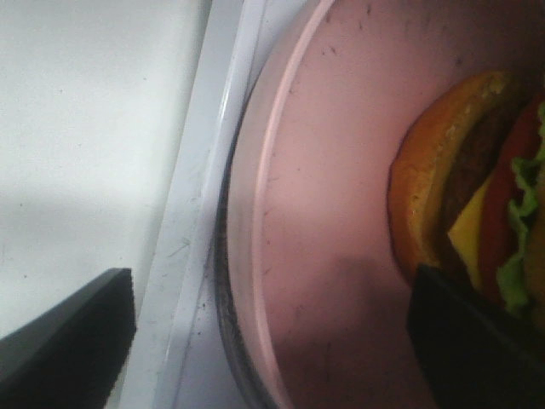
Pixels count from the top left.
Prompt: In the wrist view, how should the gripper be shifted to sit in line with the pink plate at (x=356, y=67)? Reply in plain English.
Response: You point straight at the pink plate after moving 1.5 inches to the right and 2.2 inches up.

Prompt: how far do the fingers have to go forward to get to the pink plate
Reply in plain English.
Response: Only counting the approach direction, the pink plate is forward of the fingertip plane by 3.4 inches.

Prompt: Would you say the burger is left or right of the gripper? Reply in plain English.
Response: The lateral correction needed for the burger is to the right.

Prompt: Along the gripper's pointing direction, how far is the fingertip plane from the burger? Reply in plain English.
Response: The burger lies ahead of the gripper tips, along the gripper axis, by 2.7 inches.

